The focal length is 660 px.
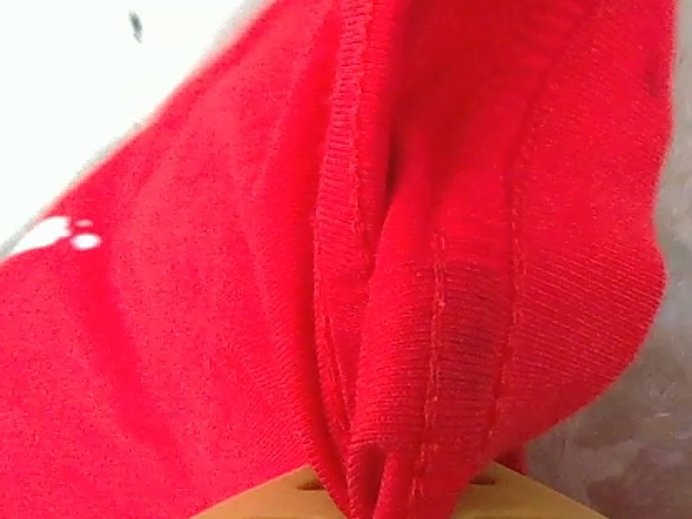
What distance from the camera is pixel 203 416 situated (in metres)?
0.20

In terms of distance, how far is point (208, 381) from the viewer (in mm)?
201

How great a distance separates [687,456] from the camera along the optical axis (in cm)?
14.5

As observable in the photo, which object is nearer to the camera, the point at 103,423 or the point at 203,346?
the point at 203,346

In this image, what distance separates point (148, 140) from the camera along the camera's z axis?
204 millimetres

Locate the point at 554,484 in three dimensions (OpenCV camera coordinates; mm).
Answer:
(52, 57, 162)

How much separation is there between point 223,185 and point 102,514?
13.8cm

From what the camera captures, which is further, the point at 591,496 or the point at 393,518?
the point at 591,496

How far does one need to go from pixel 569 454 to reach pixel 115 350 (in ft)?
0.49

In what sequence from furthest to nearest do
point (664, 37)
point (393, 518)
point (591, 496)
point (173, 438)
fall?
1. point (173, 438)
2. point (591, 496)
3. point (664, 37)
4. point (393, 518)

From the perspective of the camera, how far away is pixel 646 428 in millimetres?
149

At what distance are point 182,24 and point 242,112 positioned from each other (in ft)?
0.13

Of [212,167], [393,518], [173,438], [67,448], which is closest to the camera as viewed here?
[393,518]

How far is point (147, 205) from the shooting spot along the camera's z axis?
20.3cm

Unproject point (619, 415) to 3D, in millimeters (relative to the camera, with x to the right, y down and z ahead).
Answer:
(65, 37, 152)

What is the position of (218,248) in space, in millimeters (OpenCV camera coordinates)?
(-36, -3, 190)

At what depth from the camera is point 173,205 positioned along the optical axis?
0.20 m

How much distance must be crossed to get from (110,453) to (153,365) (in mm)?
45

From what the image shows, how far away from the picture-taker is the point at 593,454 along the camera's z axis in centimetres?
15.6

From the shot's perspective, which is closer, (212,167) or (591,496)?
(591,496)

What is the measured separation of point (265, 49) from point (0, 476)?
20.4cm

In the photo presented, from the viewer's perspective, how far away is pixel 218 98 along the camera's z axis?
18.7cm

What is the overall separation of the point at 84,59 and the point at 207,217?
78mm
